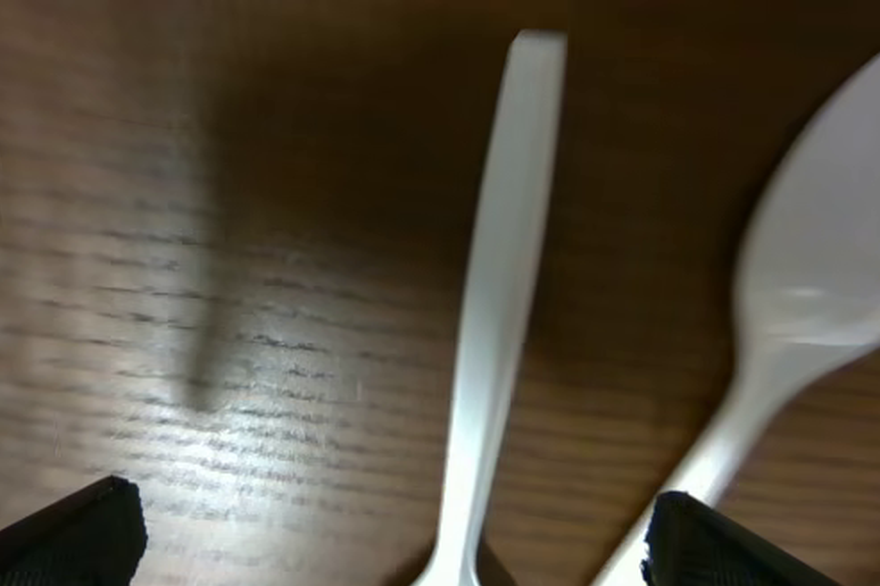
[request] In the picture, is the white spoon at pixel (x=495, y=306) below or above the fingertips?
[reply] Above
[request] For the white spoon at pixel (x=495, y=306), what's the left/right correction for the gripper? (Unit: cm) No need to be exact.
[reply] Right 2 centimetres
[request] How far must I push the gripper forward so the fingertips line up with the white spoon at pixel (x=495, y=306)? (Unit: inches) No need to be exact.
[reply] 1 inch
